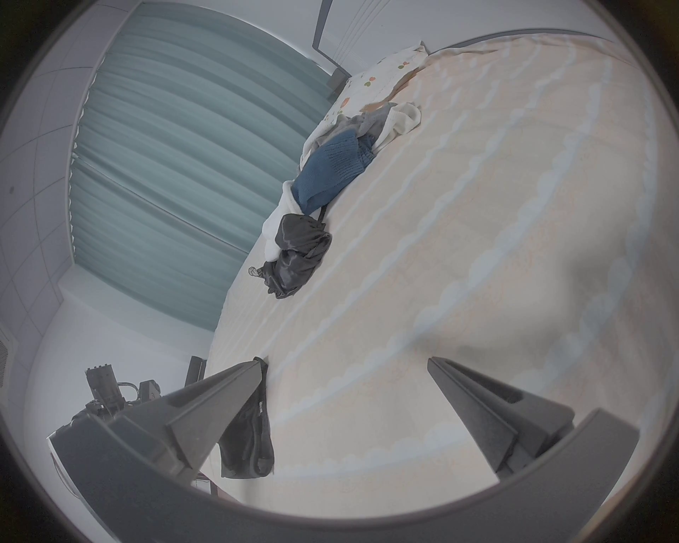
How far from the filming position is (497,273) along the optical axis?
101mm

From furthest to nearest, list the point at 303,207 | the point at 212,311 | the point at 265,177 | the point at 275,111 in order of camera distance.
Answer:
the point at 212,311 > the point at 265,177 > the point at 275,111 > the point at 303,207

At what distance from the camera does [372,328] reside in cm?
16.9

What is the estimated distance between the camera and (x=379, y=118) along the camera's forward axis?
0.283 meters

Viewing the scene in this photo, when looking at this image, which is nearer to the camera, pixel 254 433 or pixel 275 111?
pixel 254 433

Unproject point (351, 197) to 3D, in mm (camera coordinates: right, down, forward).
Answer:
(24, -140, 330)

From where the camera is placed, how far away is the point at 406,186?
0.215 meters

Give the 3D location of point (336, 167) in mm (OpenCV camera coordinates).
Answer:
(-4, -207, 333)

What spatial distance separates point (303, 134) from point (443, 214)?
150.8 cm

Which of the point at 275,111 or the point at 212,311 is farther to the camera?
the point at 212,311

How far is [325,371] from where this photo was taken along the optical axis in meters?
0.193

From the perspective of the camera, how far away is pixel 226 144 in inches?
43.52

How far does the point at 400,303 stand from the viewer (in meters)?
0.157

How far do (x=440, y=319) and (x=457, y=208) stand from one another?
4.00 inches

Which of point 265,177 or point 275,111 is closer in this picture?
point 275,111

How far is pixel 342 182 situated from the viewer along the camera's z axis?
36.3cm

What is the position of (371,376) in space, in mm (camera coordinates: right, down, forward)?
(29, 91, 146)

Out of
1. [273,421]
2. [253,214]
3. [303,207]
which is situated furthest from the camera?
[253,214]

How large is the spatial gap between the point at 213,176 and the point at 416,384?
1792mm

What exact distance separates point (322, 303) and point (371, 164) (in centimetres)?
28.2

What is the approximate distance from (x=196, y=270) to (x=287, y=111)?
180.0 centimetres

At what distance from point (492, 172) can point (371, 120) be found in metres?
0.262

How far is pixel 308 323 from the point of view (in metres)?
0.262
